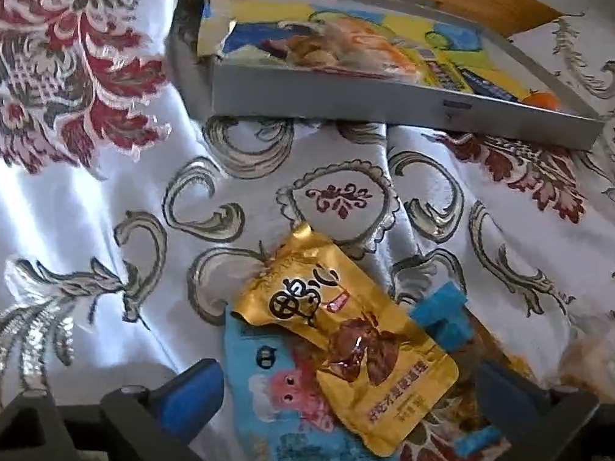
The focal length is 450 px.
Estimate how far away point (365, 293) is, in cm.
20.8
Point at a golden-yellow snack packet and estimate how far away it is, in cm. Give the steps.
Pixel: (382, 372)
Opposite edges: (268, 264), (423, 416)
Apparent size = √((423 - 268)² + (416 - 264)²) = 217 px
Real size ≈ 9.5 cm
Depth = focal length · real size / apparent size = 450 · 9.5 / 217 = 19.7 cm
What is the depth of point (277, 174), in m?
0.271
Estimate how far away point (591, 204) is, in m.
0.321
